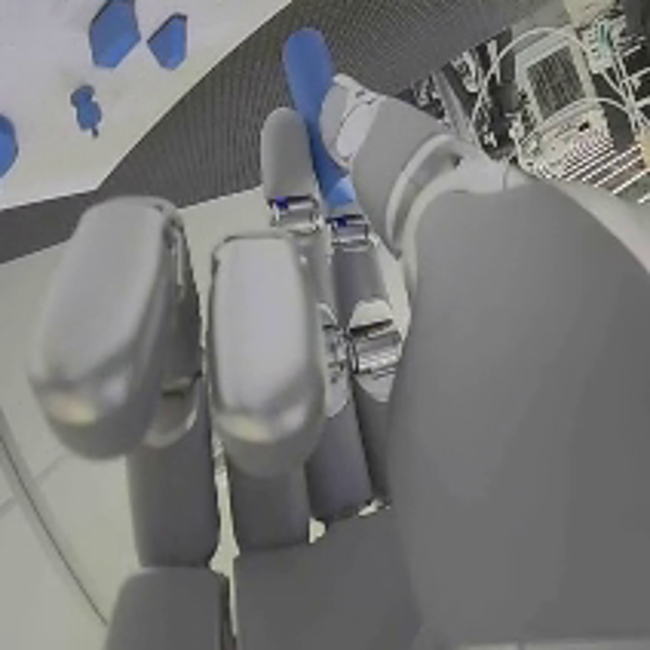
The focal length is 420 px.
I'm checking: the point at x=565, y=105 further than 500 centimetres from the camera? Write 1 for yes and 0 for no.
0
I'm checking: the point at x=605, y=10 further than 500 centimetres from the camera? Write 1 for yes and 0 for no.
0
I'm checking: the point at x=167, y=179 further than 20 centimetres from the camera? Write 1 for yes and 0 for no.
1
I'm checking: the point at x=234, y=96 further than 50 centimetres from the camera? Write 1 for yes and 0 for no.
0
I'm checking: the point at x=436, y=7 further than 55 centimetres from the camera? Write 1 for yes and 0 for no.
0
